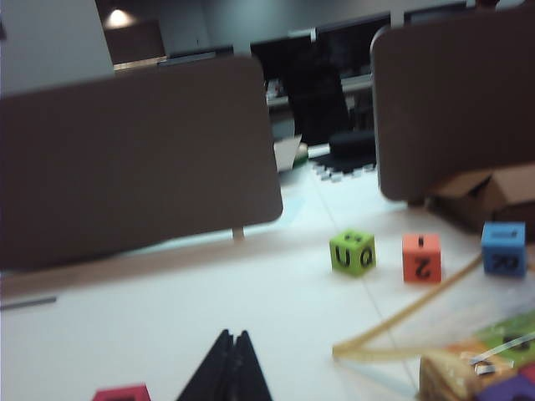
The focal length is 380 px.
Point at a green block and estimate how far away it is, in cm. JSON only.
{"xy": [351, 253], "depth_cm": 57.6}
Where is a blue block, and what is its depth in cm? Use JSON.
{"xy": [503, 247], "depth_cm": 51.5}
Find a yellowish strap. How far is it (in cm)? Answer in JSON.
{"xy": [394, 319], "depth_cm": 47.9}
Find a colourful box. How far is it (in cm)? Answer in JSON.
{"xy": [476, 377], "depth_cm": 30.1}
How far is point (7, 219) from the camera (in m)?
0.734
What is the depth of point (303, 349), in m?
0.460
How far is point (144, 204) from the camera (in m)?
0.738
